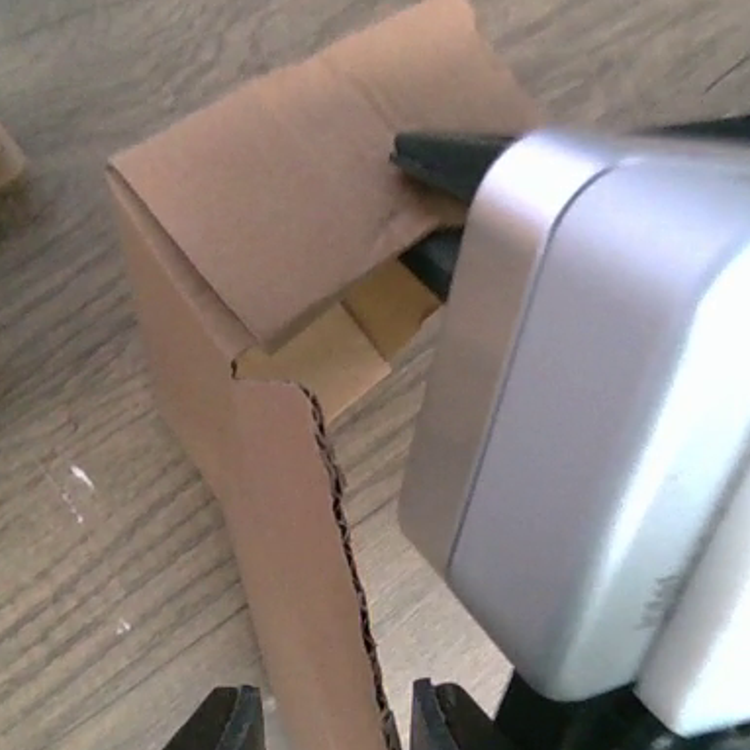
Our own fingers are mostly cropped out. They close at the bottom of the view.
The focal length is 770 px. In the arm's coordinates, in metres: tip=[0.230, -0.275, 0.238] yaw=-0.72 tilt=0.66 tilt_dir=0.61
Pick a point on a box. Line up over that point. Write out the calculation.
Box: pixel (269, 216)
Spot straight below the gripper: (242, 646)
Error right in the image ≈ -0.006 m, ignoring height (the point only appears right of the landing spot because of the viewpoint)
Error up in the image ≈ 0.088 m
Image right, in the arm's axes = (cos(yaw), sin(yaw)) = (cos(-0.72), sin(-0.72)) = (0.752, -0.659)
Image up, in the arm's axes = (-sin(yaw), cos(yaw)) = (0.659, 0.752)
Move = error right · image right + error up · image up = -0.006 · (0.752, -0.659) + 0.088 · (0.659, 0.752) = (0.053, 0.070) m
Goal = tip + move = (0.230, -0.275) + (0.053, 0.070) = (0.283, -0.205) m
Length of the move = √(0.053² + 0.070²) = 0.088 m
Already lined up (within 0.02 m)? 0.088 ≥ 0.02, so no
